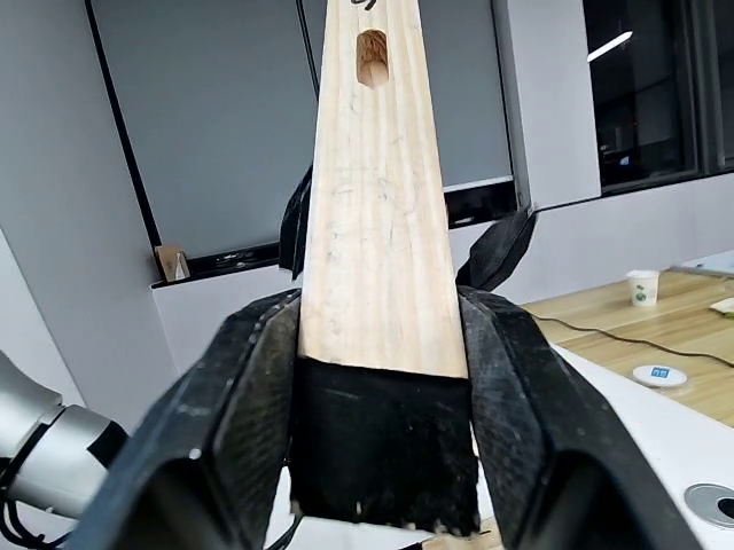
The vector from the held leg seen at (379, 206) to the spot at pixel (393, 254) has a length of 0.016 m.
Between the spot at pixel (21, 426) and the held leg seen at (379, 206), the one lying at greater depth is the spot at pixel (21, 426).
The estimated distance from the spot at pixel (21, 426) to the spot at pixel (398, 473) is 0.298 m.
